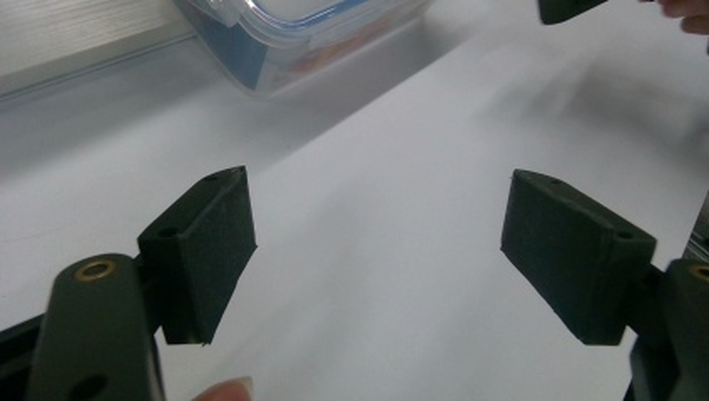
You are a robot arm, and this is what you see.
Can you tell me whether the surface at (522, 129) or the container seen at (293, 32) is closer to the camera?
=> The container seen at (293, 32)
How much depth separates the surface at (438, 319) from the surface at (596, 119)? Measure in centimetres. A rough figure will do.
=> About 12 cm
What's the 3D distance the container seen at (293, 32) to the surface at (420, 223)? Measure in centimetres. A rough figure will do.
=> About 12 cm
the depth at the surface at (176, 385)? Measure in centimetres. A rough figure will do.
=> About 13 cm
